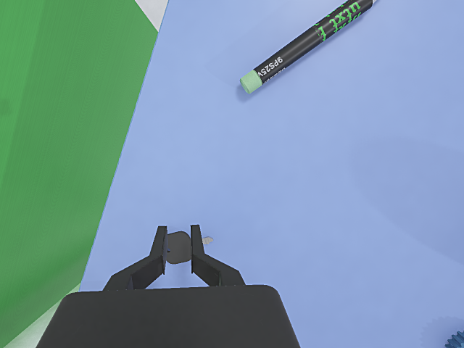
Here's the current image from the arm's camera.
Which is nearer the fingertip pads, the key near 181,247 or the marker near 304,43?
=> key
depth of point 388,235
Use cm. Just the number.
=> 19.9
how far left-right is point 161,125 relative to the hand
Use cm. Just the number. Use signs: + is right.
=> -1.6
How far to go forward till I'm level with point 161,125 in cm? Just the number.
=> 7.0
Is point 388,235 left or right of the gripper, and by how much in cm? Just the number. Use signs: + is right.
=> 16.0
